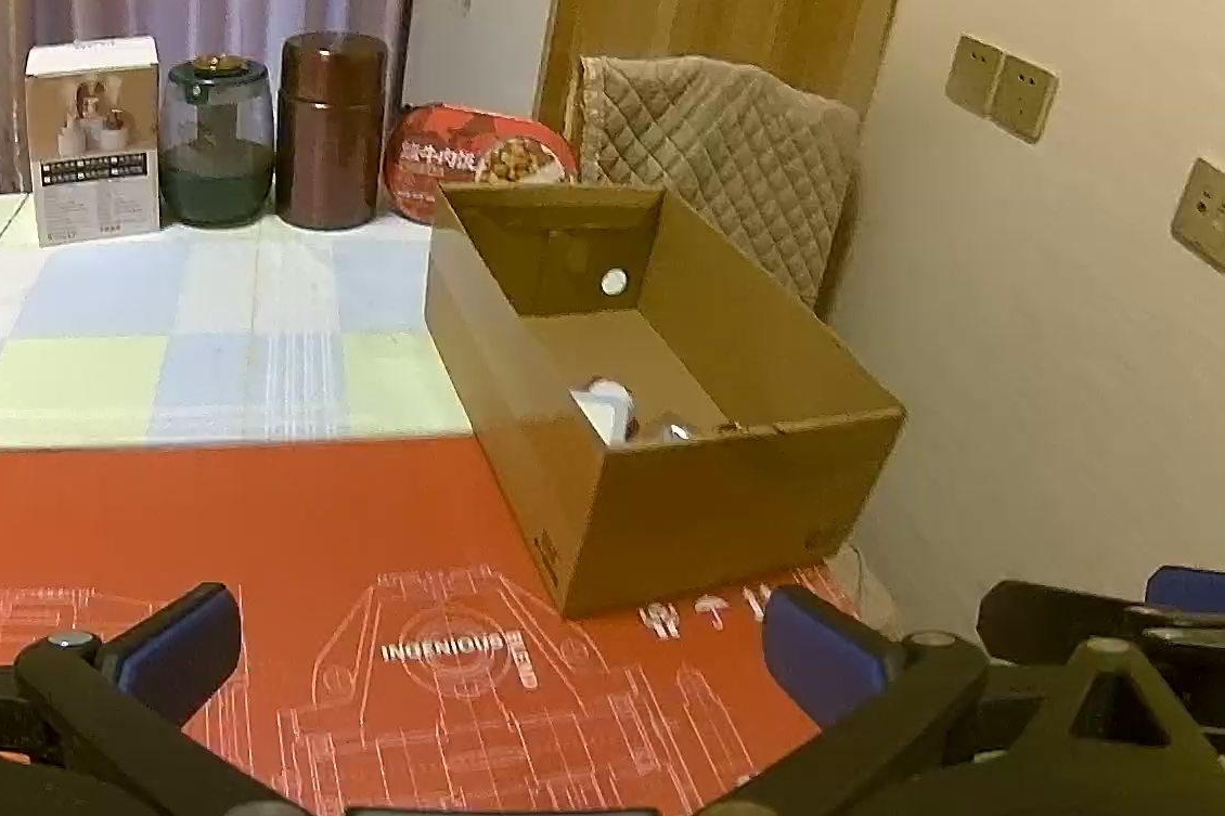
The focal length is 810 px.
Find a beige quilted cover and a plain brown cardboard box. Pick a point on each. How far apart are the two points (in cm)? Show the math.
Beige quilted cover: pixel (755, 153), depth ≈ 96.5 cm
Plain brown cardboard box: pixel (707, 344), depth ≈ 66.3 cm
Offset in the image plane ≈ 30.3 cm
Depth offset = 96.5 - 66.3 = 30.2 cm
Distance = √(offset in the image plane² + depth offset²) = √(30.3² + 30.2²) = 42.8 cm
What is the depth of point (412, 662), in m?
0.419
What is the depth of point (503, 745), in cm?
38.5
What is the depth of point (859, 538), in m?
1.128
